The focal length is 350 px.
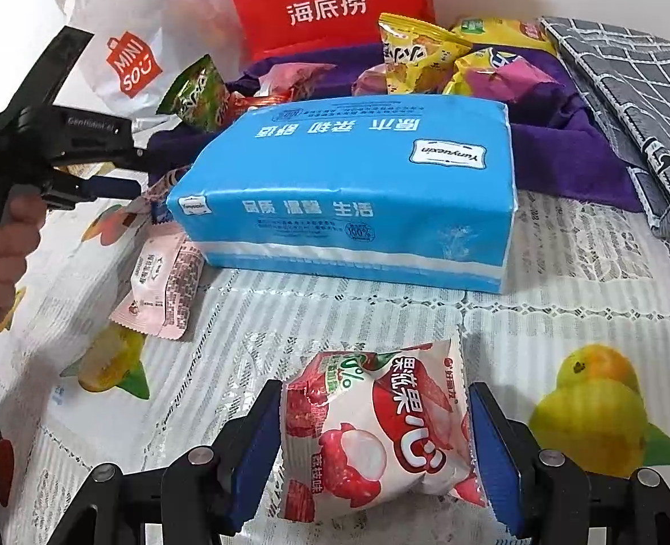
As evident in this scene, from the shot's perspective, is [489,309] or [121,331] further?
[121,331]

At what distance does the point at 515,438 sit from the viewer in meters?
0.073

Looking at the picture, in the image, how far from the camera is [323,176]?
0.128 m

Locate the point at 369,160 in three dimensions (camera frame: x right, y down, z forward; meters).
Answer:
(0.012, -0.042, 0.126)

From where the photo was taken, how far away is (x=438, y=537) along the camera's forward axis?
0.276 feet

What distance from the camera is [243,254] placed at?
173 mm

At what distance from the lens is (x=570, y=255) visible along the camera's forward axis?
0.144 m

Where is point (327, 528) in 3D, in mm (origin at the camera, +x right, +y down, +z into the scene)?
(-5, 85, 94)

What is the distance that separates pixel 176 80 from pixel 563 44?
34.0 centimetres

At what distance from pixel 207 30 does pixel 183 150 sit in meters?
0.256

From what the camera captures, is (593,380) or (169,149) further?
(169,149)

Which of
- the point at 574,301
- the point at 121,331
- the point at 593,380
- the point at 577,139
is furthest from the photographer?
the point at 121,331

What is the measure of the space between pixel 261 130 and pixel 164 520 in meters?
0.163

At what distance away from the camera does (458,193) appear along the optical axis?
0.107 metres

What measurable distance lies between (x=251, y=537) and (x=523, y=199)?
0.688 ft

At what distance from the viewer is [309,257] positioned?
15.9cm

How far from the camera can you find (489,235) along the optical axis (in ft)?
0.368

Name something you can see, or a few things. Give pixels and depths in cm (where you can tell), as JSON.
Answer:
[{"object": "pink sachet", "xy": [165, 281], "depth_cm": 18.0}, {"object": "white bag", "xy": [131, 42]}, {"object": "blue tissue pack", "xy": [347, 184], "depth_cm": 12.2}]
